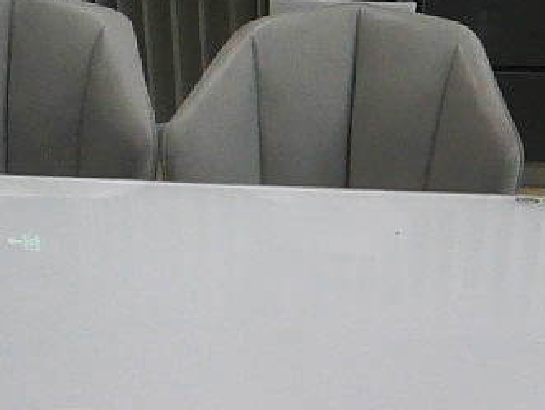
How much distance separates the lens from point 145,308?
60.1 centimetres

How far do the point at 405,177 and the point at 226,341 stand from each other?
24.34 inches

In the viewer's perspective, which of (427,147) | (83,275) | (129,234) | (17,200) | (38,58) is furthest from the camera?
(38,58)

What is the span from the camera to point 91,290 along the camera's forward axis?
634mm

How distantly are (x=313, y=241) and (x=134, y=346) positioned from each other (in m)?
0.233

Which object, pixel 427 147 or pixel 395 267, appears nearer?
pixel 395 267

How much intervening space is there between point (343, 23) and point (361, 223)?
48.2 cm

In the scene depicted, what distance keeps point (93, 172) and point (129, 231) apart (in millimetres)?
420

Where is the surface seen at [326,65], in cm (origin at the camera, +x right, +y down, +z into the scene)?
(7.8, -19.8, 116.3)

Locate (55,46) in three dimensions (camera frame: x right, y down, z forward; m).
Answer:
(-0.306, -0.222, 1.194)

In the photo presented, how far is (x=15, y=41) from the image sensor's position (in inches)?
48.15

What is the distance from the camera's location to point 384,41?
1.144 metres

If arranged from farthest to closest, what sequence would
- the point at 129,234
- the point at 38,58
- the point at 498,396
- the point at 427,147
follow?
the point at 38,58 → the point at 427,147 → the point at 129,234 → the point at 498,396

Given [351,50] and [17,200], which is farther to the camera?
[351,50]

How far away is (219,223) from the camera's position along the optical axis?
77.8 cm

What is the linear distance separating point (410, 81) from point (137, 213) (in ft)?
1.579

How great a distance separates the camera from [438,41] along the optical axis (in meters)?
1.113

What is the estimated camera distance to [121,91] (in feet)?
3.697

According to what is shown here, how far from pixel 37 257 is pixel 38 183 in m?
0.218

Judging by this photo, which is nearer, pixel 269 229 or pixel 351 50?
pixel 269 229

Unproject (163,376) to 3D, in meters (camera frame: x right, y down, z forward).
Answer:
(-0.068, 0.108, 0.510)

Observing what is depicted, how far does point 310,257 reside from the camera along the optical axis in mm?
692

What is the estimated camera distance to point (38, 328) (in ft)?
1.885
